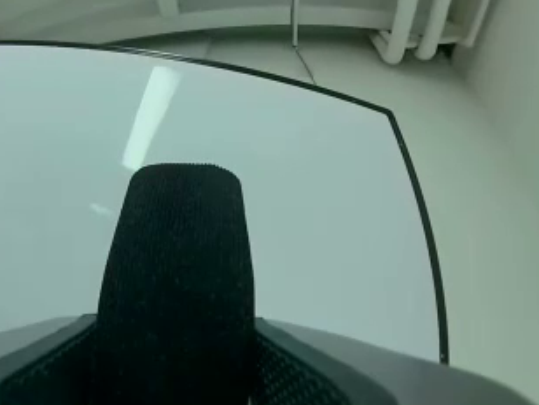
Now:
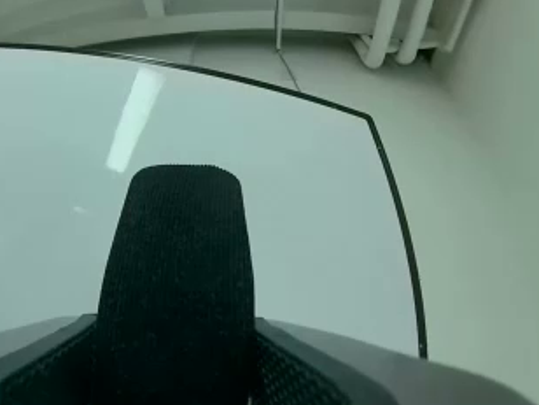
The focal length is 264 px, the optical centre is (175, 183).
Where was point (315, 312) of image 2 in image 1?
[334, 315]
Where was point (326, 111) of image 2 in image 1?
[346, 106]
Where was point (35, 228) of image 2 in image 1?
[48, 225]
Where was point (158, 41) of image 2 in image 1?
[173, 38]
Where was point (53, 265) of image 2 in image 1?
[65, 262]
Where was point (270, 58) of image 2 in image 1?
[287, 54]
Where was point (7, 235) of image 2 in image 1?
[19, 232]
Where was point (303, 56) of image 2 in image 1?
[321, 52]
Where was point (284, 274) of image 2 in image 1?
[302, 274]
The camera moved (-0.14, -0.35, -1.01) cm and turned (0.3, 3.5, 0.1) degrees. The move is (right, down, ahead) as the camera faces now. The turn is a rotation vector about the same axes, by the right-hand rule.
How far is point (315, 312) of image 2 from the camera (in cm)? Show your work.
Same point in image 1: (334, 315)
Lens distortion: too large to triangulate
Depth: about 30.5 cm
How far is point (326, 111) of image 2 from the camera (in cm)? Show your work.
Same point in image 1: (346, 106)
Lens distortion: too large to triangulate
Depth: about 52.9 cm
